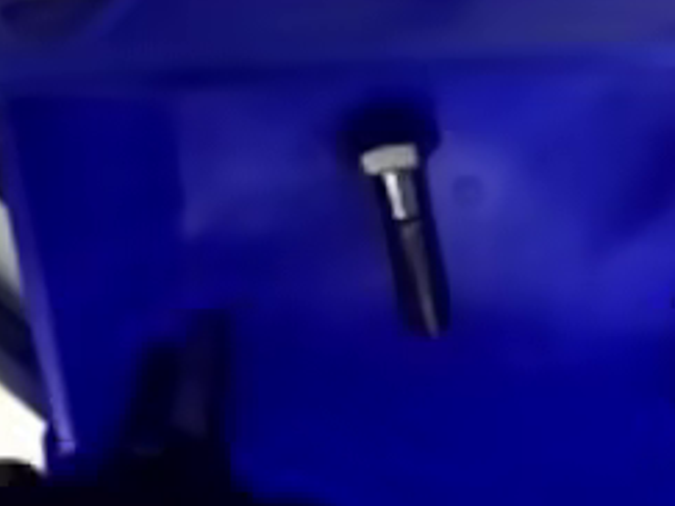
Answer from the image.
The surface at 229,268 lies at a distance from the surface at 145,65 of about 0.095 m.
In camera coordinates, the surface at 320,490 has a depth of 0.195 m.
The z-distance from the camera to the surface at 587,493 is 0.192 m.
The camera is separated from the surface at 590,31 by 0.128 m.
